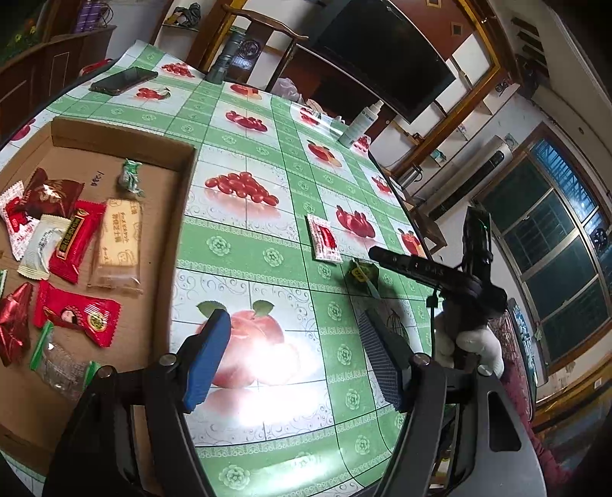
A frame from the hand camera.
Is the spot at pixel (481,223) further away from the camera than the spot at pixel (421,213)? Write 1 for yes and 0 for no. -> 0
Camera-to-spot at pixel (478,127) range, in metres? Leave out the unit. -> 1.764
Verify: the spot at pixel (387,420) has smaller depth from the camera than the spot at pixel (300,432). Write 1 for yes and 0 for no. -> 0
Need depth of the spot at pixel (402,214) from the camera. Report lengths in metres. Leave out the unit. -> 0.536
